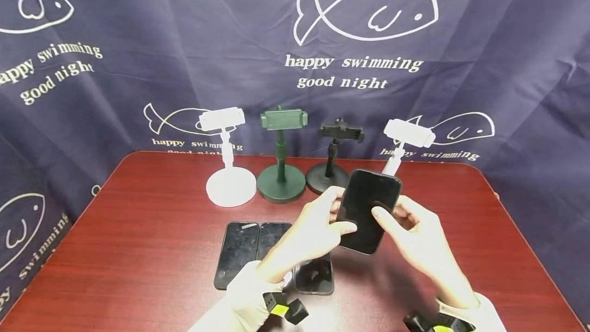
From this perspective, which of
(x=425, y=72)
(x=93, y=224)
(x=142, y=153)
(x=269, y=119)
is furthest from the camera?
(x=142, y=153)

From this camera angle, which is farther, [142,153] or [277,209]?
[142,153]

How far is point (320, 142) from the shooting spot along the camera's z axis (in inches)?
27.02

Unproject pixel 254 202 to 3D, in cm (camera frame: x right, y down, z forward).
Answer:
(-9.8, 9.8, 62.2)

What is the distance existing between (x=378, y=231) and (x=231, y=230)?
1.032 feet

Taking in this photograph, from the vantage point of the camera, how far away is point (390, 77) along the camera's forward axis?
20.19 inches

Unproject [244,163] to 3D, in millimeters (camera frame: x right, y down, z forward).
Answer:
(-144, -9, 723)

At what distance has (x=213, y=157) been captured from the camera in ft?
2.452

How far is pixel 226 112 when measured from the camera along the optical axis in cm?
45.7

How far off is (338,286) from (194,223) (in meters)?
0.335

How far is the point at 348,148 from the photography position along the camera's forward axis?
2.269ft

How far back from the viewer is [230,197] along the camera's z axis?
0.600 metres

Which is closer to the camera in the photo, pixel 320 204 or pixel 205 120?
pixel 320 204

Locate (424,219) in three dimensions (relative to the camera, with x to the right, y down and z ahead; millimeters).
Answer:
(175, 80, 361)

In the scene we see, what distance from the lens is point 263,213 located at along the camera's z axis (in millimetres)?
597

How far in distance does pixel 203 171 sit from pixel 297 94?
355 mm

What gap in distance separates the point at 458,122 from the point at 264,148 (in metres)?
0.481

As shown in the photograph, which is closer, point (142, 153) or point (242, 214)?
point (242, 214)

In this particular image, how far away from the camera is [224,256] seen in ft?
1.694

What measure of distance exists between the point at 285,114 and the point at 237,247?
0.319 meters

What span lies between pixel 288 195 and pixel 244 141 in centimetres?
19.9

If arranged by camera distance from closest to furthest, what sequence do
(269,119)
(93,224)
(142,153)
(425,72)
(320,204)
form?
1. (320,204)
2. (269,119)
3. (425,72)
4. (93,224)
5. (142,153)

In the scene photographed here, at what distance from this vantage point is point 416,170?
730mm
